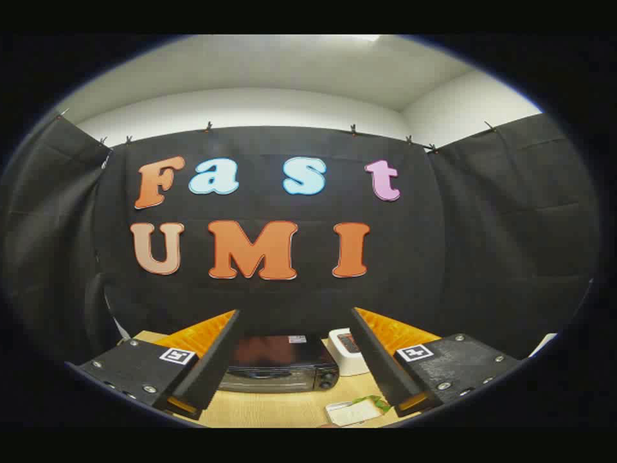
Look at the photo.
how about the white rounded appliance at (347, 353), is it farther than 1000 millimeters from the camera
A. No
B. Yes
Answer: A
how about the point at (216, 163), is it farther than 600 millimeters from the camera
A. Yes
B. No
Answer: A
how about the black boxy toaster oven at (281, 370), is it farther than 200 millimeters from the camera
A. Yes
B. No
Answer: A
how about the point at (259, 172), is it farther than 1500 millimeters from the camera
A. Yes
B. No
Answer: B
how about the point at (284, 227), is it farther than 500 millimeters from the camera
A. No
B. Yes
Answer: B
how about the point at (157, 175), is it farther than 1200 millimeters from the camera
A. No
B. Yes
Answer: A
